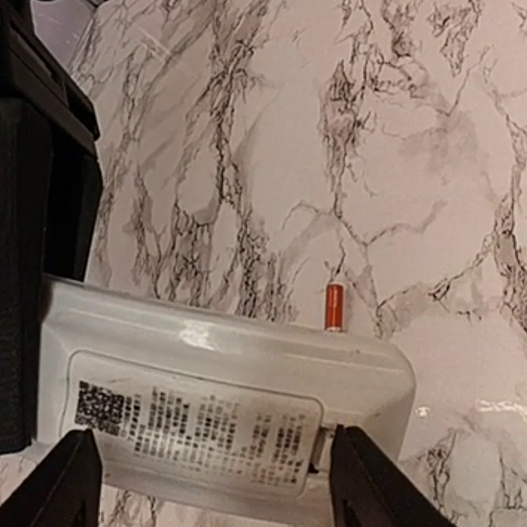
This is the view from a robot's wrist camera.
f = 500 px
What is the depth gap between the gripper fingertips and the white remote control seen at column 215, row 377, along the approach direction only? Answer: 1.3 cm
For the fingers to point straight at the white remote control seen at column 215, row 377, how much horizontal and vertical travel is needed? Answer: 0.0 cm to the right, 1.0 cm up
